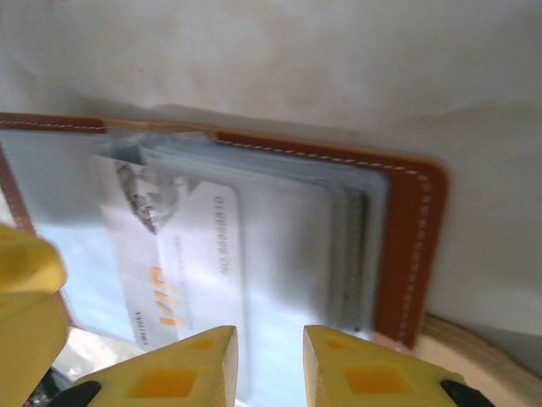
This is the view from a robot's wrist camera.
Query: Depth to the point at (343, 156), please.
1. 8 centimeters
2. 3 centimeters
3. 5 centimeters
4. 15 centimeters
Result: 1.
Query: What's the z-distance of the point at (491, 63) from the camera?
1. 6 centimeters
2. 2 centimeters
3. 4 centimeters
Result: 1.
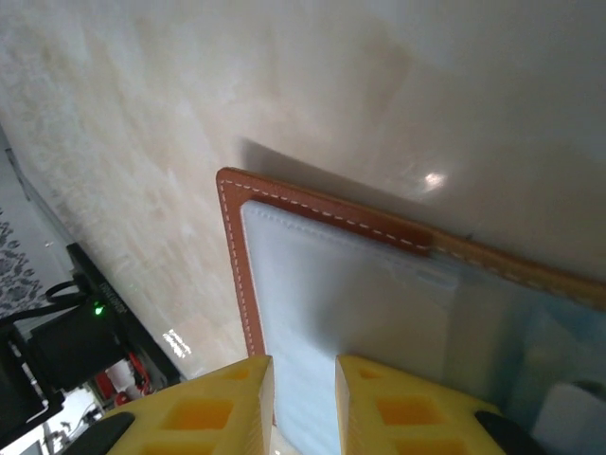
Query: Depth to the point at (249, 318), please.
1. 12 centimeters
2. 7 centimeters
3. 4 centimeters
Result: 1.
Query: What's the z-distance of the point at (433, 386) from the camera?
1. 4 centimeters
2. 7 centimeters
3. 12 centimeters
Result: 2.
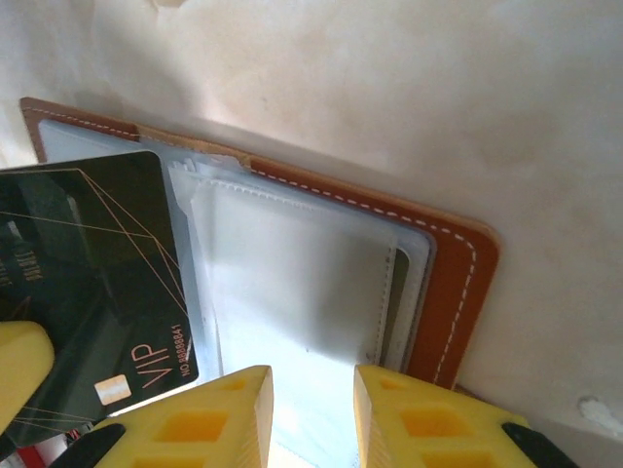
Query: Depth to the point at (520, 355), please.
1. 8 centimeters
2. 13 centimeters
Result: 1.
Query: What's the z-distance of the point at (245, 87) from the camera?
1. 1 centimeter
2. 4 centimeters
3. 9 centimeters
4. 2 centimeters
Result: 3.
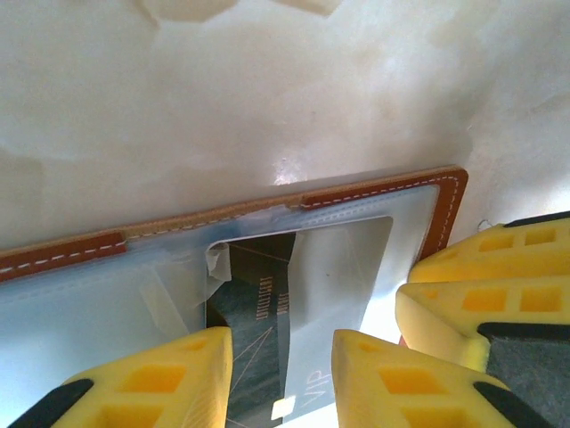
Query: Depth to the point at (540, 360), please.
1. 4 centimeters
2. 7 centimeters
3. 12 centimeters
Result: 2.
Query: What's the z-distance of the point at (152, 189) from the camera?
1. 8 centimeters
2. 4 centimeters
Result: 1.
